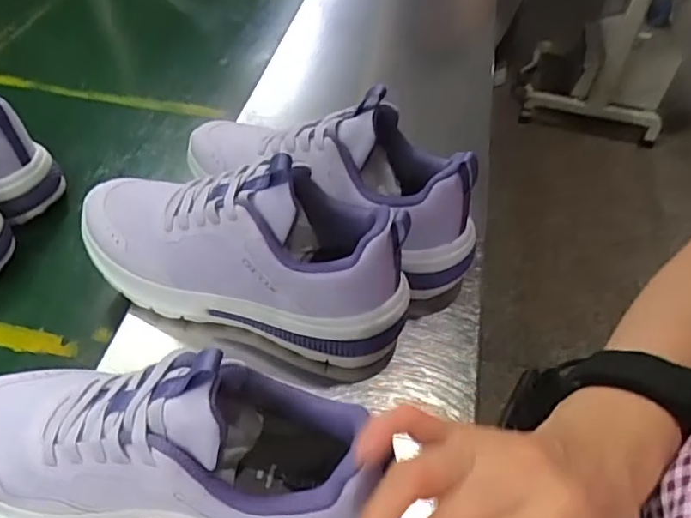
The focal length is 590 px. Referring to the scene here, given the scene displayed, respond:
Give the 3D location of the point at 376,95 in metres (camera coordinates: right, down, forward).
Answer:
(0.019, -0.109, 0.404)

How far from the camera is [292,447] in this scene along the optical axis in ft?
1.08

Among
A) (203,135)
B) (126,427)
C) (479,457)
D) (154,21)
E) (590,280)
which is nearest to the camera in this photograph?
(479,457)

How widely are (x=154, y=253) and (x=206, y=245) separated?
0.05 metres

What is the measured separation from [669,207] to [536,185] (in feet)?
1.66

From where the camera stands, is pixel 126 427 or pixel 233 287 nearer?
pixel 126 427

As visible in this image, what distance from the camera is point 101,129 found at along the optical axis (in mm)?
665

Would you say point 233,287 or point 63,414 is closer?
point 63,414

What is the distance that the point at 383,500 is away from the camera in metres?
0.22

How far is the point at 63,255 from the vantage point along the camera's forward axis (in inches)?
21.87

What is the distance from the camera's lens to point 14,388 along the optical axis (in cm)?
32.5

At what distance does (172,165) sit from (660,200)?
5.465 feet

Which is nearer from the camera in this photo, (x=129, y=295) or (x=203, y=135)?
(x=129, y=295)

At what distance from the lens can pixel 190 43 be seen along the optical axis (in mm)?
1098

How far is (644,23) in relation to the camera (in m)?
1.75

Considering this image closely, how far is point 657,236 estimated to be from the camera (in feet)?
5.85

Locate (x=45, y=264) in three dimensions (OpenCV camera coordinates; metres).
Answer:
(-0.293, 0.005, 0.543)

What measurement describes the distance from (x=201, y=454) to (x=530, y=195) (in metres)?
1.46

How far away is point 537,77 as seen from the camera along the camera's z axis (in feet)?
6.44

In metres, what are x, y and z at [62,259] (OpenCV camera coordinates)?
(-0.281, 0.001, 0.554)

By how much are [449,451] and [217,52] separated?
0.96 metres

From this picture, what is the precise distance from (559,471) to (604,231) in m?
1.60

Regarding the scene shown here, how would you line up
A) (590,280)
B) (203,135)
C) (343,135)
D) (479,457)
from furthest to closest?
(590,280), (203,135), (343,135), (479,457)
